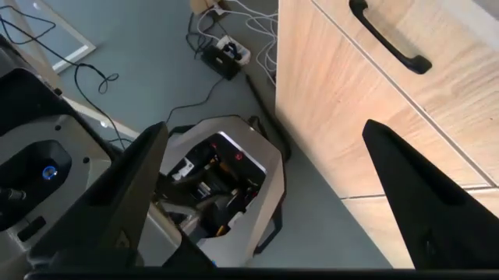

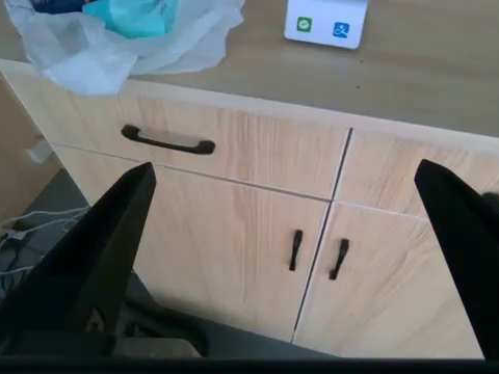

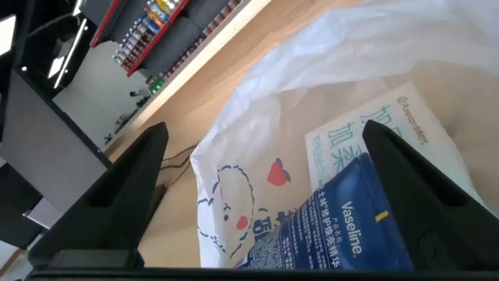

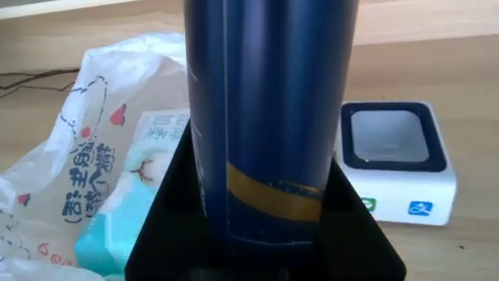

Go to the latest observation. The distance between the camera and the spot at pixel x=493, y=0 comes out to 21 inches.
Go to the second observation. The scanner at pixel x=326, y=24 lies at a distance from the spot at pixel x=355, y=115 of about 5 inches.
